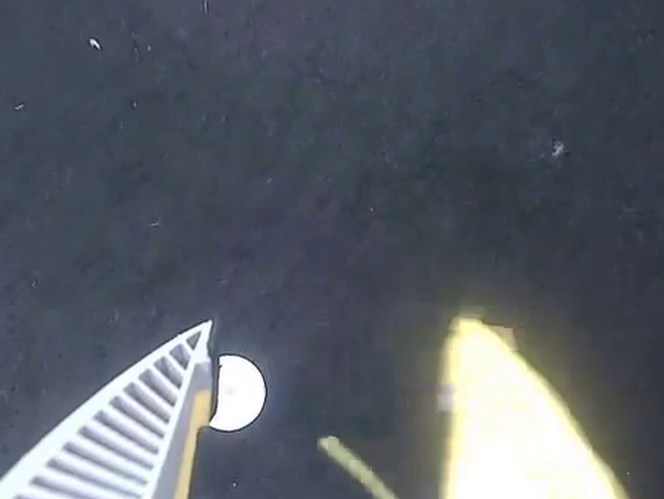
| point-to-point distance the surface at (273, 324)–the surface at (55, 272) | 8.8 cm |
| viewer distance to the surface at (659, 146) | 26.8 cm |
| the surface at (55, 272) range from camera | 24.0 cm |
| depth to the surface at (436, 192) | 25.6 cm |
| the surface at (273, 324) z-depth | 23.8 cm |
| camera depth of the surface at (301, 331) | 23.8 cm |
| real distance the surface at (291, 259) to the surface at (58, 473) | 16.4 cm |
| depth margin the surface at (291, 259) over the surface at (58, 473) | 16.0 cm |
